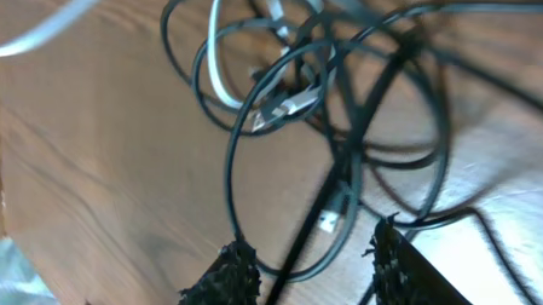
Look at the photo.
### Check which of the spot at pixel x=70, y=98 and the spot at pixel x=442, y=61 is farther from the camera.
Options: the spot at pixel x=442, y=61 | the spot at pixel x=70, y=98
the spot at pixel x=70, y=98

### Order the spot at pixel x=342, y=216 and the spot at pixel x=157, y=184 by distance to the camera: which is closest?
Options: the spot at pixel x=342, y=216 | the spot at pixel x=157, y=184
the spot at pixel x=342, y=216

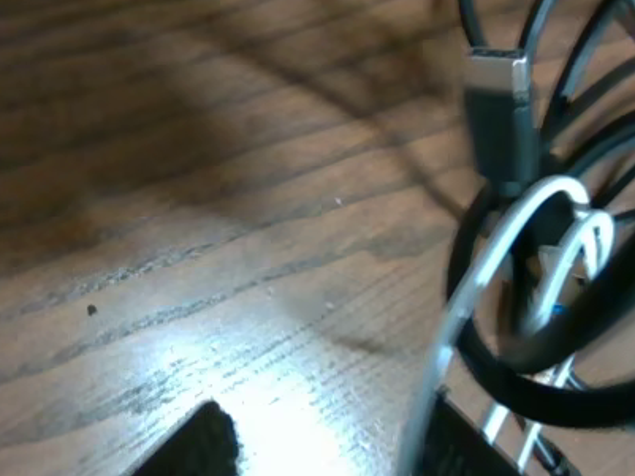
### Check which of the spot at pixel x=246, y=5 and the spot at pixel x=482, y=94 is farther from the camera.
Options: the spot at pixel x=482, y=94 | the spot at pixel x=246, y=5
the spot at pixel x=246, y=5

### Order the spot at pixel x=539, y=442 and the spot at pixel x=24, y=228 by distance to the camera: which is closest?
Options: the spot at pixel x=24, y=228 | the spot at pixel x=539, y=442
the spot at pixel x=24, y=228

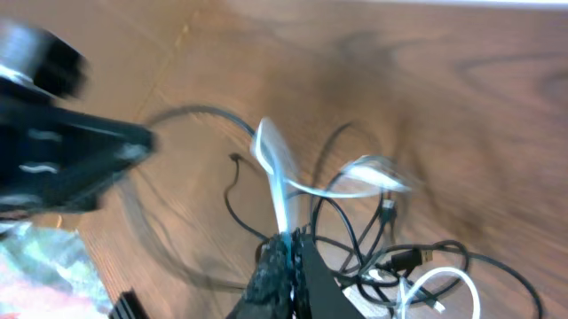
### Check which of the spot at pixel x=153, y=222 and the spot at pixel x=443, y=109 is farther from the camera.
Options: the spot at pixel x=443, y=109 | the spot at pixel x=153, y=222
the spot at pixel x=153, y=222

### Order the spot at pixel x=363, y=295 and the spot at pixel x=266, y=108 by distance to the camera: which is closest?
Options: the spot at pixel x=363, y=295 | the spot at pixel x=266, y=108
the spot at pixel x=363, y=295

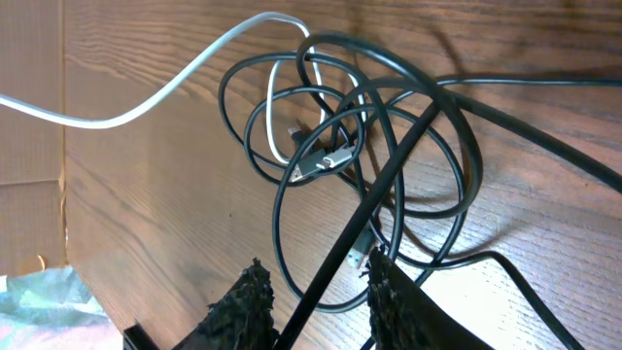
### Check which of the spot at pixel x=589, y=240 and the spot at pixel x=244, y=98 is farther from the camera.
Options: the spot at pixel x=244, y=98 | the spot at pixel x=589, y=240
the spot at pixel x=244, y=98

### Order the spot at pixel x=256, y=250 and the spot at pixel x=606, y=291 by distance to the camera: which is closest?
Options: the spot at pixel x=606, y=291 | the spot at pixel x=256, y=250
the spot at pixel x=606, y=291

